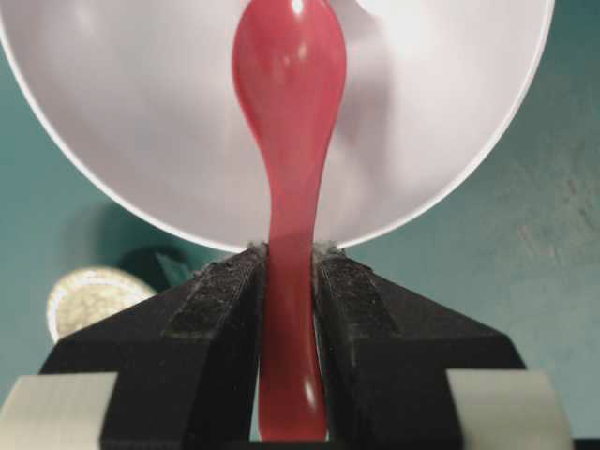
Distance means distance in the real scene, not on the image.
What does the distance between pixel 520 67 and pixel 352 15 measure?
6.9 centimetres

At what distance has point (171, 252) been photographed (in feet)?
0.924

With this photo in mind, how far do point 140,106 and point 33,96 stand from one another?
0.038m

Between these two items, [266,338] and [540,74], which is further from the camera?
[540,74]

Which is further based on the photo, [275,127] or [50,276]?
[50,276]

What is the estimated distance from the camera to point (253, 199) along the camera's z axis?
0.204 metres

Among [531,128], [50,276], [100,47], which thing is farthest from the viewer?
[50,276]

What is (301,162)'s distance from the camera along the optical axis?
0.538 feet

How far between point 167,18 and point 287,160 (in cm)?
8.6

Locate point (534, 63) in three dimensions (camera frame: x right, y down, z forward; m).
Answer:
(0.065, -0.047, 0.167)

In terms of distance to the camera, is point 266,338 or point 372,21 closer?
point 266,338

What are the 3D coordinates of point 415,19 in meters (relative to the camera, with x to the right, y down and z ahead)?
(0.040, -0.072, 0.205)

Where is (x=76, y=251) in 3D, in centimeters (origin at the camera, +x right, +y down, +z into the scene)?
(-10.5, 0.9, 29.0)

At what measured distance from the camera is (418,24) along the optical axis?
0.204m

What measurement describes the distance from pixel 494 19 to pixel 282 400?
0.124m

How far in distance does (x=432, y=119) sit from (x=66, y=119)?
11.3 centimetres

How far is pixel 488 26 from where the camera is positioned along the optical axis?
0.593ft

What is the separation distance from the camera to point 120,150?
0.194 meters

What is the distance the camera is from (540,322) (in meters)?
0.264

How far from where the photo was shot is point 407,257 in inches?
10.31

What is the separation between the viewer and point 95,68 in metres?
0.194

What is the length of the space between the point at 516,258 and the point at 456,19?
0.107 meters

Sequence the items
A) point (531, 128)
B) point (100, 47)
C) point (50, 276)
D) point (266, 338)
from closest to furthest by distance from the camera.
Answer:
point (266, 338), point (100, 47), point (531, 128), point (50, 276)
